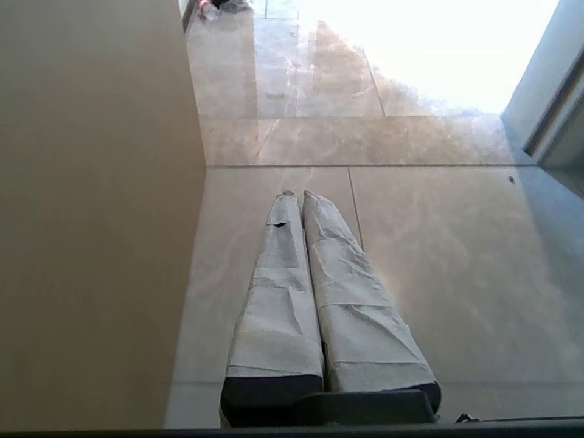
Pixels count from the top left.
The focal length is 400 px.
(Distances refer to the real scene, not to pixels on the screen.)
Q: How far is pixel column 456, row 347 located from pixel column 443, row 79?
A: Around 1.047 meters.
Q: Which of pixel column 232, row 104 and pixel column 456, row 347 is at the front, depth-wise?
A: Pixel column 456, row 347.
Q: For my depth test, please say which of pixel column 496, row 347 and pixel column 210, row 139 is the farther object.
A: Pixel column 210, row 139.
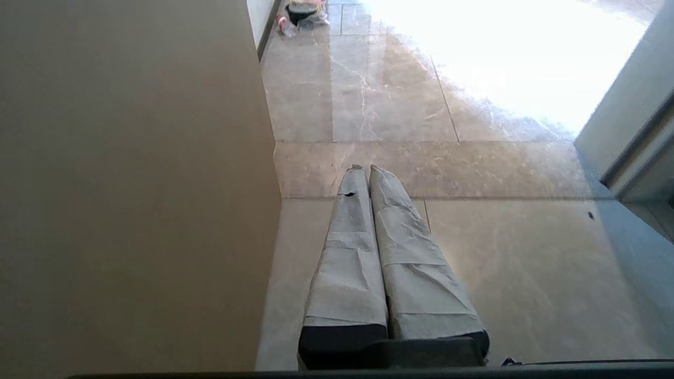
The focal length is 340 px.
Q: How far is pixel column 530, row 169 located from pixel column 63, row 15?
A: Around 1.099 meters.
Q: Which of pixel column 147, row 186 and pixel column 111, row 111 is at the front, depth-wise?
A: Pixel column 111, row 111.
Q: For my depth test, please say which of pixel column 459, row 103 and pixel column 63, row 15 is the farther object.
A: Pixel column 459, row 103.
